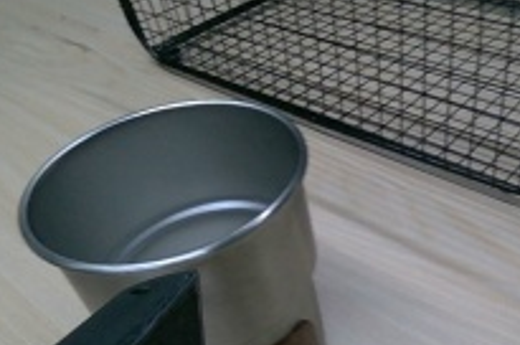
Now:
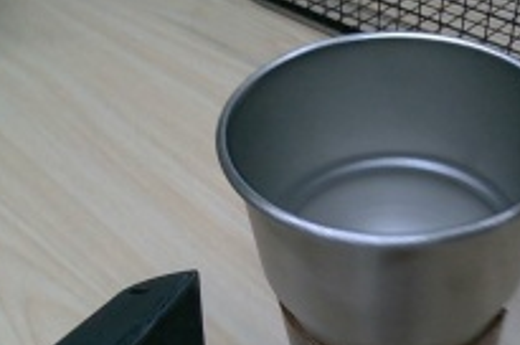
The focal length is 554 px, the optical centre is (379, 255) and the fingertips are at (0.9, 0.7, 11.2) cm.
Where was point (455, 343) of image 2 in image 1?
[266, 344]
